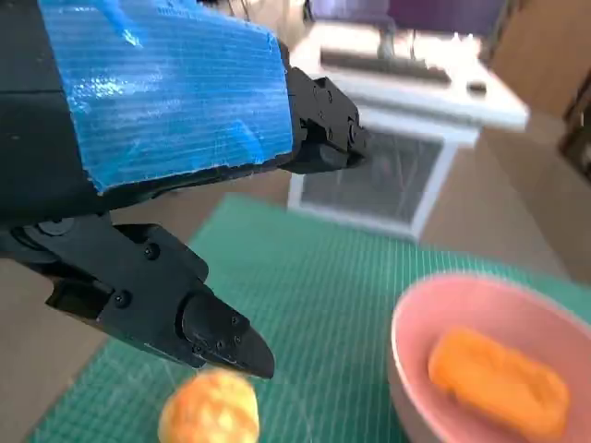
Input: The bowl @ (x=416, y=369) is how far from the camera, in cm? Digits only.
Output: 32.5
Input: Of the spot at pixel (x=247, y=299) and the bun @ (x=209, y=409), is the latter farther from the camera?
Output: No
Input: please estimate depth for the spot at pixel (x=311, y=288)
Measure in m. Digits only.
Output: 0.436
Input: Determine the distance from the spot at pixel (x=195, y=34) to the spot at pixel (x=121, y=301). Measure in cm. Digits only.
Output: 5.6
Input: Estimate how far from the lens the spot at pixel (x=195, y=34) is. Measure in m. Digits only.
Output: 0.064
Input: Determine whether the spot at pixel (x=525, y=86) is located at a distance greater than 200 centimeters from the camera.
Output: Yes
